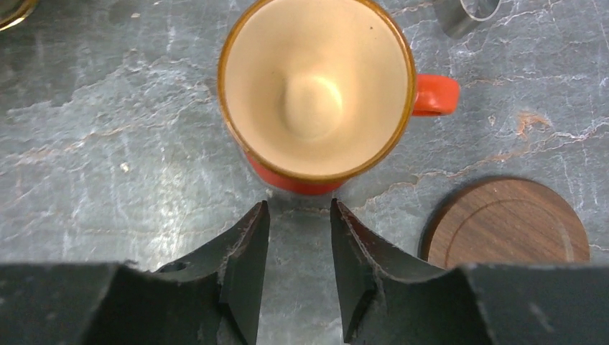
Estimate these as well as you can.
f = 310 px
Query: Straight-line distance, the spot at (24, 145) to the spot at (129, 184)? Measure in inches.
Result: 2.1 inches
Query: Between the spot at (201, 16) and the spot at (357, 192), what's the distance? Measure in inches.
Result: 4.6 inches
Query: What's the z-distance of the spot at (24, 145) from the camera? Measure in inches.
Result: 5.9 inches
Query: Need depth of the spot at (187, 55) from the camera. Measure in inches.
Result: 6.0 inches
Query: depth of the spot at (47, 197)
Measure in inches.
Result: 6.0 inches
Query: the depth at the spot at (317, 245)? Measure in inches.
Result: 6.3 inches
